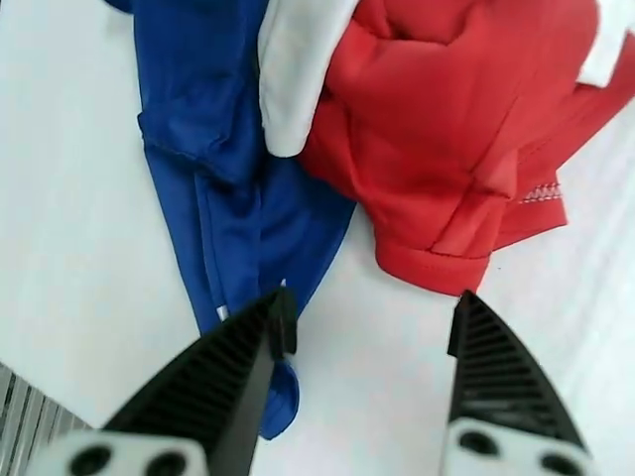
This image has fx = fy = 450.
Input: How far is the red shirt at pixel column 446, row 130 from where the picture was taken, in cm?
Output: 13.4 cm
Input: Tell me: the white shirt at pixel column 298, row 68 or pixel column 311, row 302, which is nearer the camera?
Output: the white shirt at pixel column 298, row 68
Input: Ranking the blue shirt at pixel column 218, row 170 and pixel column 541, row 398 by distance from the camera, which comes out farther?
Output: the blue shirt at pixel column 218, row 170
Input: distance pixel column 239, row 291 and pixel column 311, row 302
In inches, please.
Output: 1.4 in
